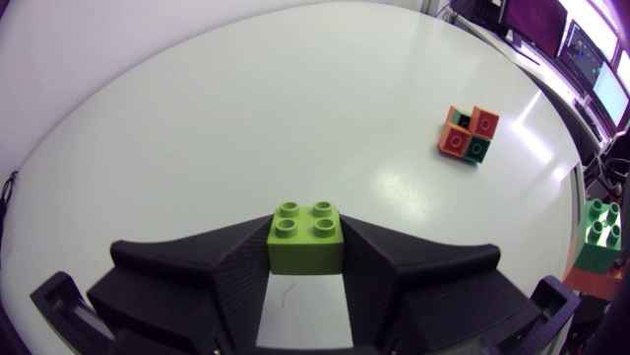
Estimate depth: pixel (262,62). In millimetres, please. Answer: 340 millimetres
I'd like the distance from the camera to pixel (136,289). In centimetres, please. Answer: 3.2 centimetres
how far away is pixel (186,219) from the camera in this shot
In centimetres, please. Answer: 17.9 centimetres
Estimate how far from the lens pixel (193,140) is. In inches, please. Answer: 9.3 inches
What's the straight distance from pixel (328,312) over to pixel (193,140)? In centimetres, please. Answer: 22.1 centimetres
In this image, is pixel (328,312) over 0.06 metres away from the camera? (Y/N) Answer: Y
